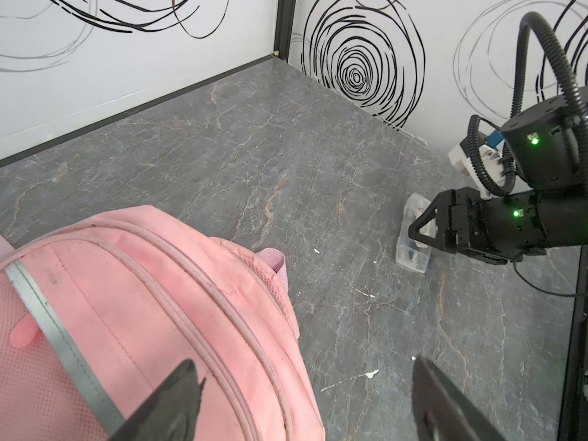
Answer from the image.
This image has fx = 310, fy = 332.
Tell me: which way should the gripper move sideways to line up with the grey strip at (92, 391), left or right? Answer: left
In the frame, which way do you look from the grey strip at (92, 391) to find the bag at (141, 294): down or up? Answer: up
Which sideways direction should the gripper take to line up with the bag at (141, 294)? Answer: left
